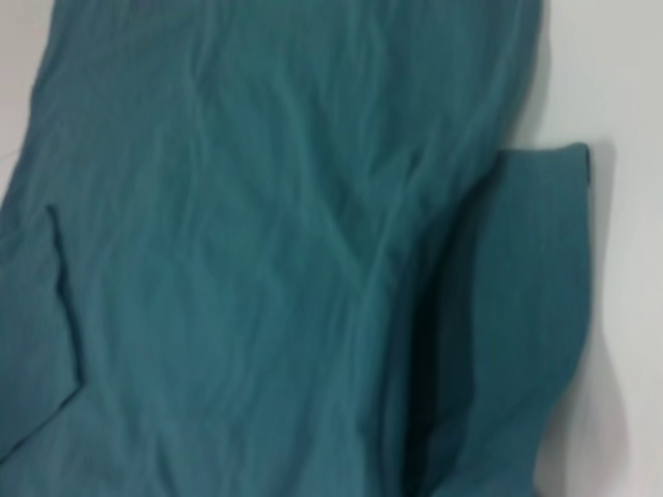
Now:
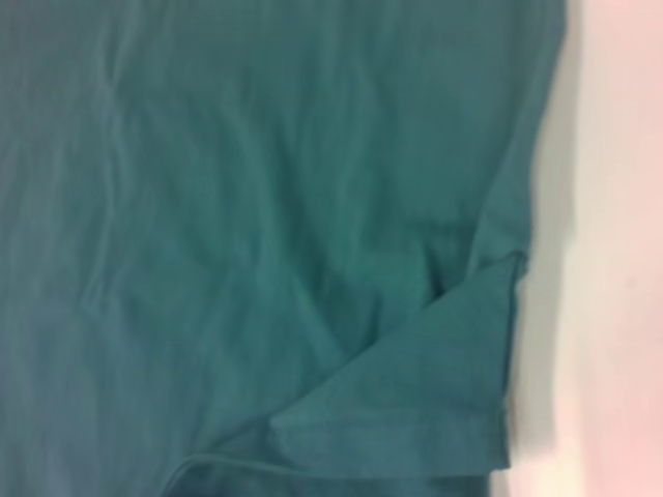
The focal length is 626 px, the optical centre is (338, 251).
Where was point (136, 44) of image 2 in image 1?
[212, 43]
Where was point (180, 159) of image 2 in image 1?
[243, 128]
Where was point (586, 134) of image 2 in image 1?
[554, 49]
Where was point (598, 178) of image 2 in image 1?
[563, 85]
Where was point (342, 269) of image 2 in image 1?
[359, 195]
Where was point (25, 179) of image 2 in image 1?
[136, 162]
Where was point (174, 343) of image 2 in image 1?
[238, 271]
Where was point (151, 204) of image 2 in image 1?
[222, 166]
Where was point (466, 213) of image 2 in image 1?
[455, 133]
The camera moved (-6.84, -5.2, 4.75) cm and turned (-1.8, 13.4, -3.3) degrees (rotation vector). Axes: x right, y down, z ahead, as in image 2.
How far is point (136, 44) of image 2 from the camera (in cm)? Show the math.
In image 1: (212, 43)
Lens distortion: small
Corrected for the turn = (212, 43) rotated by (1.8, -13.4, 3.3) degrees = (61, -8)
Parallax in x = 61 − 136 = -75 px
Pixels from centre = 61 − 338 = -277 px
Depth = (focal length × move right − pixels from centre × move ahead) ÷ parallax = (626 × (-6.84) − (-277) × 4.75) ÷ (-75) = (-4281.84 − (-1315.75)) ÷ (-75) = -2966.09 ÷ (-75) = 39.5 cm
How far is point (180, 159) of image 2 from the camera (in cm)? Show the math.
In image 1: (243, 128)
Lens distortion: small
Corrected for the turn = (243, 128) rotated by (1.8, -13.4, 3.3) degrees = (92, 89)
Parallax in x = 92 − 180 = -88 px
Pixels from centre = 92 − 338 = -246 px
Depth = (focal length × move right − pixels from centre × move ahead) ÷ parallax = (626 × (-6.84) − (-246) × 4.75) ÷ (-88) = (-4281.84 − (-1168.5)) ÷ (-88) = -3113.34 ÷ (-88) = 35.4 cm
